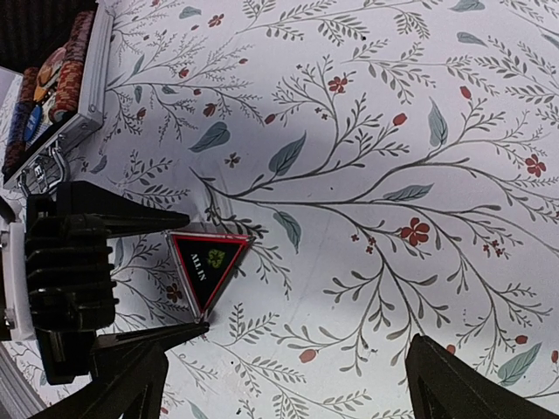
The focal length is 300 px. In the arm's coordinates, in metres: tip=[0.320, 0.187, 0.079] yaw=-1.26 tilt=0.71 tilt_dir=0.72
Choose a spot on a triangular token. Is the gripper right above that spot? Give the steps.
Triangular token: pixel (206, 257)
Going straight down, the gripper lands at: (325, 322)
Error right in the picture ~ -0.076 m
Error up in the picture ~ 0.039 m
Picture right, in the arm's axes = (cos(yaw), sin(yaw)) = (cos(-1.26), sin(-1.26)) = (0.306, -0.952)
Picture up, in the arm's axes = (-sin(yaw), cos(yaw)) = (0.952, 0.306)
Move = error right * picture right + error up * picture up = -0.076 * (0.306, -0.952) + 0.039 * (0.952, 0.306) = (0.014, 0.084) m
New position = tip + move = (0.320, 0.187) + (0.014, 0.084) = (0.334, 0.271) m
Length of the move = sqrt(0.014**2 + 0.084**2) = 0.085 m
Lined up (within 0.02 m)? 0.085 >= 0.02, so no
